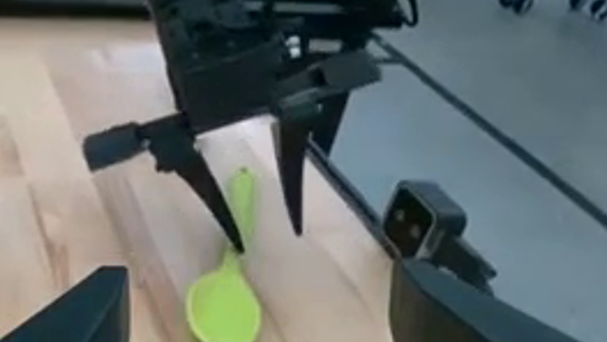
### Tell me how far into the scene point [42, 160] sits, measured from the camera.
0.519 m, roughly.

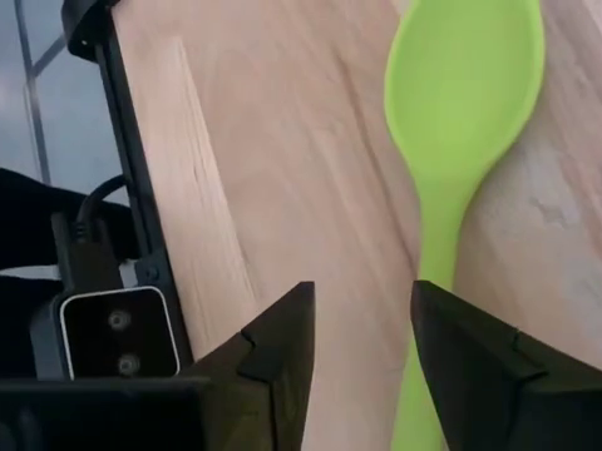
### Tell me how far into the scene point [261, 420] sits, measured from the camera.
0.053 m, roughly.

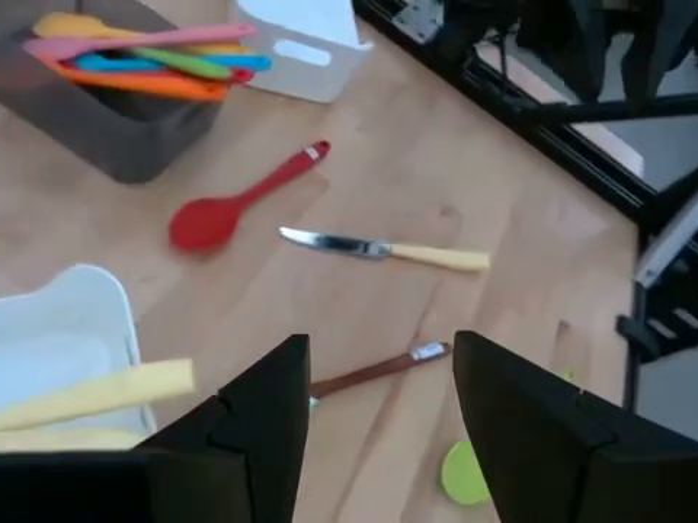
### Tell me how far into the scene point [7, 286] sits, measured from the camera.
0.298 m, roughly.

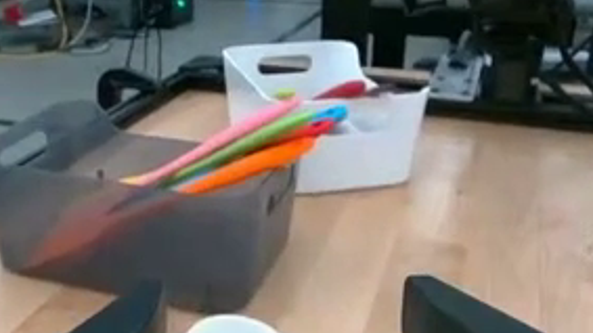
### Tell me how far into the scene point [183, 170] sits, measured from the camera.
0.450 m, roughly.

